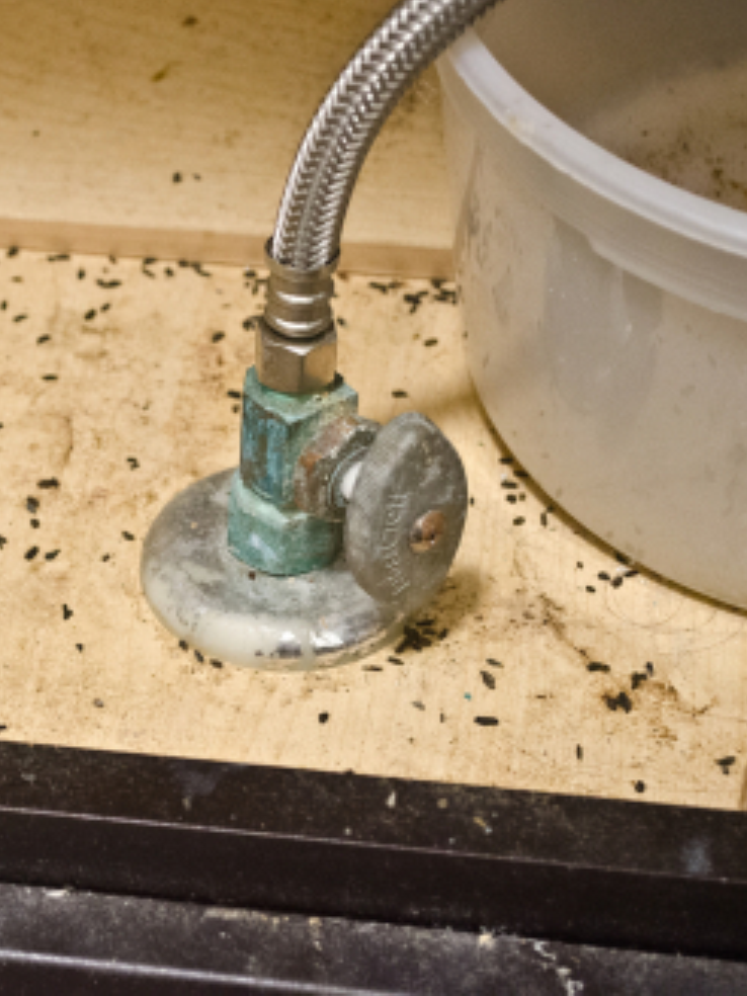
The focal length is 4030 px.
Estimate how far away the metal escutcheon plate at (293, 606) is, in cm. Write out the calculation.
Opposite edges: (167, 503), (358, 659)
Real size ≈ 5.3 cm
Apparent size = √((358 - 167)² + (659 - 503)²) = 247 px
Distance = focal length · real size / apparent size = 4030 · 5.3 / 247 = 86.5 cm
